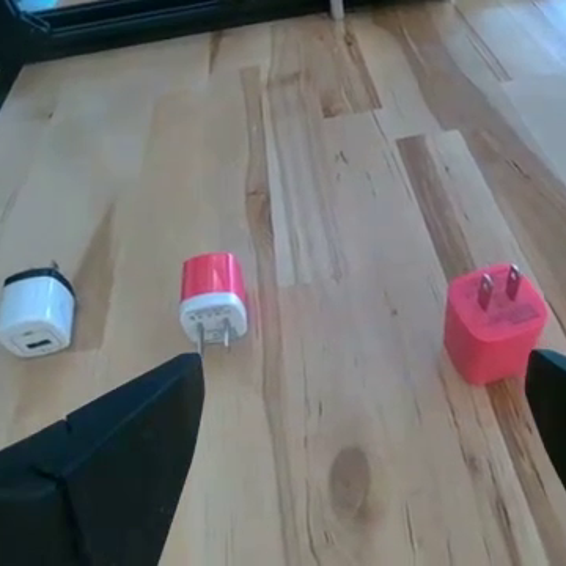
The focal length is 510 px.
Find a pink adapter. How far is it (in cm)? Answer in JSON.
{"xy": [494, 321], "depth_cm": 20.2}
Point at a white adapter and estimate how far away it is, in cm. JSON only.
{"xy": [36, 308], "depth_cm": 24.7}
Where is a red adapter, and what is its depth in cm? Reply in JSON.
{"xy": [211, 296], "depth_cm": 23.6}
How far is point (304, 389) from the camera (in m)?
0.235
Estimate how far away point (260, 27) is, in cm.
48.1
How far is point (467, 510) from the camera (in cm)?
19.4
